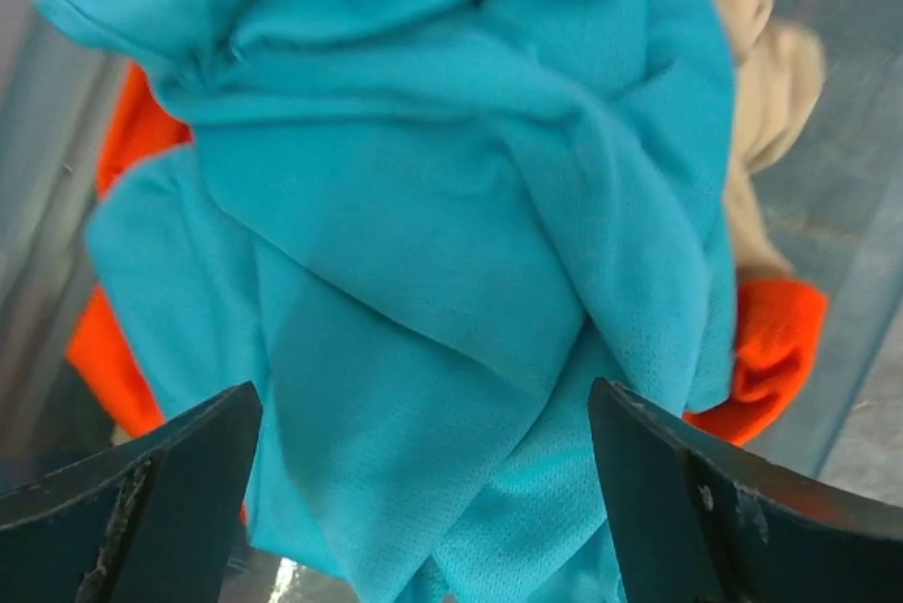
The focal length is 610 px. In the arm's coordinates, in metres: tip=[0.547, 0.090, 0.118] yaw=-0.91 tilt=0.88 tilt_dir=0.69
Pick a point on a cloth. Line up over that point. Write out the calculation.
Cloth: pixel (436, 212)
Where the gripper would land: (423, 393)
Offset right in the image ≈ 0.004 m
Offset up in the image ≈ 0.046 m
Image right, in the arm's axes = (cos(yaw), sin(yaw)) = (cos(-0.91), sin(-0.91)) = (0.614, -0.790)
Image up, in the arm's axes = (-sin(yaw), cos(yaw)) = (0.790, 0.614)
Move = offset right × image right + offset up × image up = 0.004 × (0.614, -0.790) + 0.046 × (0.790, 0.614) = (0.039, 0.025) m
Target = tip + move = (0.547, 0.090) + (0.039, 0.025) = (0.586, 0.115) m
Distance to move = √(0.039² + 0.025²) = 0.046 m
Lined up to begin with (within 0.02 m)? 0.046 ≥ 0.02, so no
